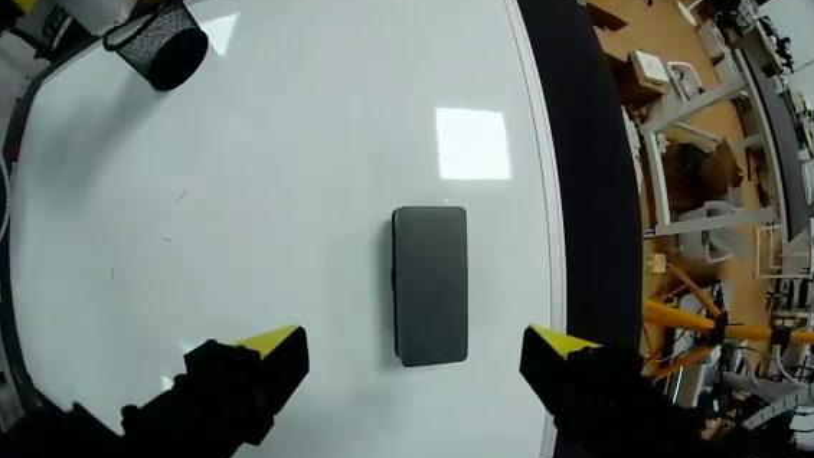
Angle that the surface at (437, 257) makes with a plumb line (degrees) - 88°
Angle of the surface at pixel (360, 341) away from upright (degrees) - 90°
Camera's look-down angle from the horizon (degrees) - 82°
